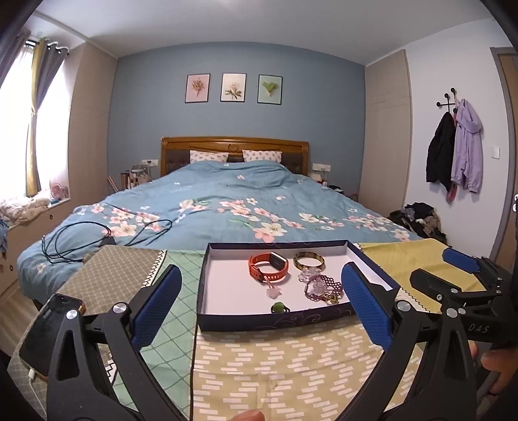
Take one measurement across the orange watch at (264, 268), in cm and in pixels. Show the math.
True span: about 6.7 cm
Endpoints: (249, 270), (288, 265)
Apparent span = sqrt((288 - 249)^2 + (270 - 265)^2) = 39 px
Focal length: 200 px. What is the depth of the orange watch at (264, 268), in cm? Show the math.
Depth = focal length * true span / apparent span = 200 * 6.7 / 39 = 34.4 cm
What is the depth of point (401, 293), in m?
0.263
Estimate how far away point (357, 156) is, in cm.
250.6
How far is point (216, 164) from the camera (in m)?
2.009
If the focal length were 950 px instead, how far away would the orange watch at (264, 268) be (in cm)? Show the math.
Depth = focal length * true span / apparent span = 950 * 6.7 / 39 = 163.2 cm
